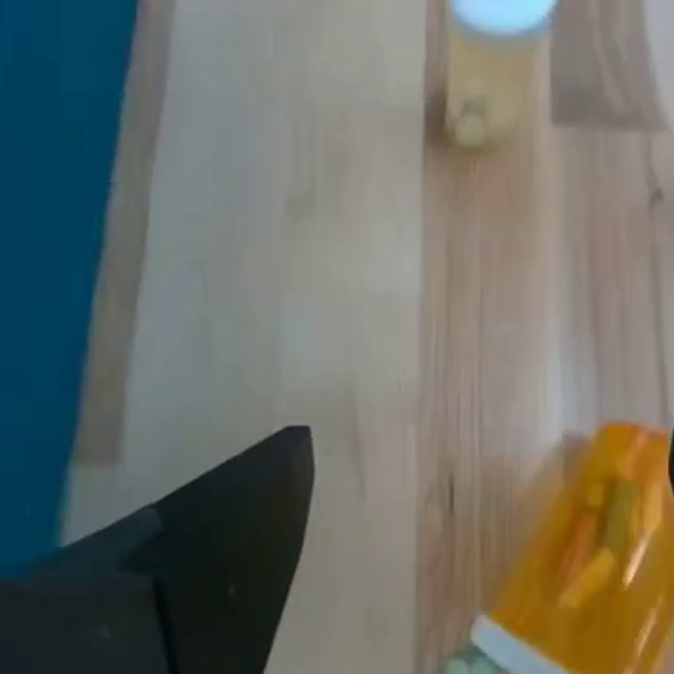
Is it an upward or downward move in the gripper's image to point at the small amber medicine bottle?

down

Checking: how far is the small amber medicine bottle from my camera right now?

6 inches

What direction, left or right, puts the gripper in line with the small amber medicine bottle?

right

